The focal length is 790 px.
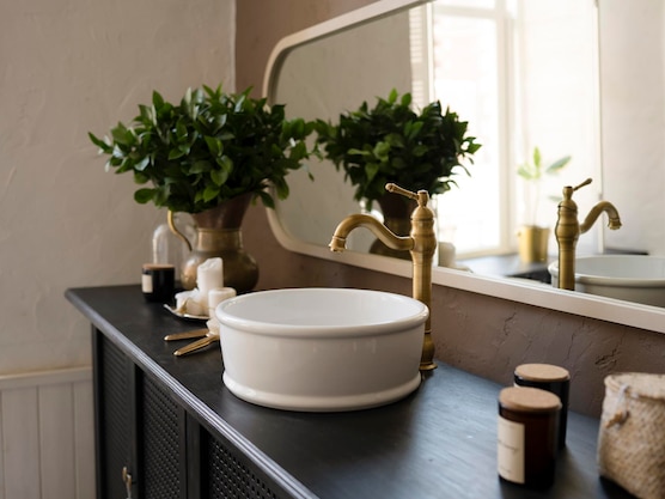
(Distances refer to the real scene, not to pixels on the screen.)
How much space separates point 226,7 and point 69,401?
1258 mm

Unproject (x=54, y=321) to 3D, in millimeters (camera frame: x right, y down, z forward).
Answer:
(-790, 204, 2243)

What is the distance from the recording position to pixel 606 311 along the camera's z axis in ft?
3.77

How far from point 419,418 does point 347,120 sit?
0.86 m

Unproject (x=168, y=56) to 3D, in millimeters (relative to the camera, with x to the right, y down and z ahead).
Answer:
(-487, -571, 2339)

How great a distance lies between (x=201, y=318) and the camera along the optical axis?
1671mm

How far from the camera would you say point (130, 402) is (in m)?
1.71

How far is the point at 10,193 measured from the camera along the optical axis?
2.16 metres

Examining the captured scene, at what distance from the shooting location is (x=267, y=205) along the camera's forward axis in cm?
188

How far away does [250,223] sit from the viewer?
2.34 meters

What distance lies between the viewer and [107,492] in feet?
6.88

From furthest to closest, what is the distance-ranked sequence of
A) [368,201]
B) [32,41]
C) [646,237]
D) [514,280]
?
[32,41] > [368,201] > [514,280] > [646,237]

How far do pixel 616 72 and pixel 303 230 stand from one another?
1.08 metres

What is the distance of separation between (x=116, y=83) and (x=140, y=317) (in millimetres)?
829

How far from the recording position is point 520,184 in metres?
1.31

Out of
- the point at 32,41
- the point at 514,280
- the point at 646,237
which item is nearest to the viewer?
the point at 646,237

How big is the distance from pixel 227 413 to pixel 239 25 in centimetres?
158

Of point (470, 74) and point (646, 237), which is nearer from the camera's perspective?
point (646, 237)

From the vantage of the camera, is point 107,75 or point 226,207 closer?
point 226,207

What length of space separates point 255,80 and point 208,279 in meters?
0.82

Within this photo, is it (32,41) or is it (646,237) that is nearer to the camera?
(646,237)

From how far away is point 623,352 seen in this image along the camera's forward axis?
3.75 feet

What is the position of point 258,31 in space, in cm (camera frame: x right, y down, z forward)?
(-21, -63, 227)
